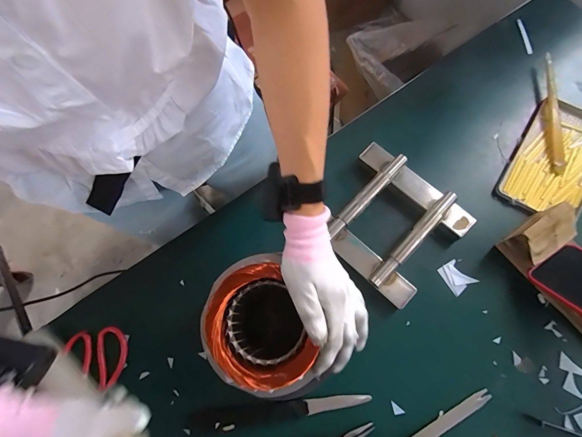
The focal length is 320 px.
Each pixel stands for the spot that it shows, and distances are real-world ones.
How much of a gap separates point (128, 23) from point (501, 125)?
1.824 feet

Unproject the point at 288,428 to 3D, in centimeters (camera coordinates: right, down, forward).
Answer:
(-0.3, 28.1, 42.5)

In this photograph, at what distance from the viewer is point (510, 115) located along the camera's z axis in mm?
528

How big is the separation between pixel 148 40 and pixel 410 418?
504 mm

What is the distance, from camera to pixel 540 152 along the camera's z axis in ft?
1.68

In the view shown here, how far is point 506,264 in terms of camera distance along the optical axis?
1.536ft

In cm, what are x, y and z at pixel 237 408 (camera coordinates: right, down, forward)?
(-7.5, 26.4, 44.0)

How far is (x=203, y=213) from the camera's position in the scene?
27.56 inches

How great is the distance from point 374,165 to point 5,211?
160.1cm

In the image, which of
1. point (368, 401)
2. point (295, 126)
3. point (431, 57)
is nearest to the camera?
point (295, 126)

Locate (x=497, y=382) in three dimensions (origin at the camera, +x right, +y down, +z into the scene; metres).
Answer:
(0.275, 0.218, 0.422)

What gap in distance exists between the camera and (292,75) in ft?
0.91

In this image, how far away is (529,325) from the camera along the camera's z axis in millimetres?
442

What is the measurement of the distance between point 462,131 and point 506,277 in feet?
0.80

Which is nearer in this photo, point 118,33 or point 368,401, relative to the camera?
point 118,33

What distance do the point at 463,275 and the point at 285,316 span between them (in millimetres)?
268

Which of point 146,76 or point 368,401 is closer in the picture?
point 146,76

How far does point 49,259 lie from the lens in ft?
4.48

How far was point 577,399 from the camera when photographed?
0.41m

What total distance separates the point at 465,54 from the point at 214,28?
0.50 m

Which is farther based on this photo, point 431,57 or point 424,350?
point 431,57

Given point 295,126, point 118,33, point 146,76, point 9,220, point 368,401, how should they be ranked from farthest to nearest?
point 9,220, point 368,401, point 295,126, point 146,76, point 118,33

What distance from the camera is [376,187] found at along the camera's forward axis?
0.47 m
